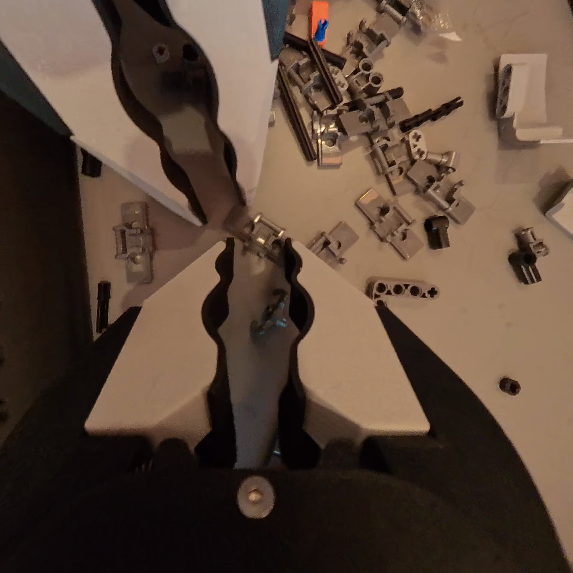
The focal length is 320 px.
Is the spot at [395, 319] nearer the camera than the spot at [473, 124] is? Yes
What distance separates the spot at [209, 23] from the camera? Reply in plain English. Looks like 8.4 cm.
How far does the camera sit from the spot at [293, 539]? Reply in plain English. About 4.7 cm.
What is the true 3D distance from the spot at [534, 280] to the spot at [293, 539]? Reply in plain English. 17.0 cm
What's the depth to the spot at [483, 128]? Reply in plain English. Roughly 17.0 cm from the viewpoint.
What is the depth value of the spot at [534, 280]? Reply in plain English. The spot at [534, 280] sits about 16.5 cm away.
Looking at this photo, what's the depth of the spot at [449, 244]? Reply in plain English. Close to 16.2 cm.
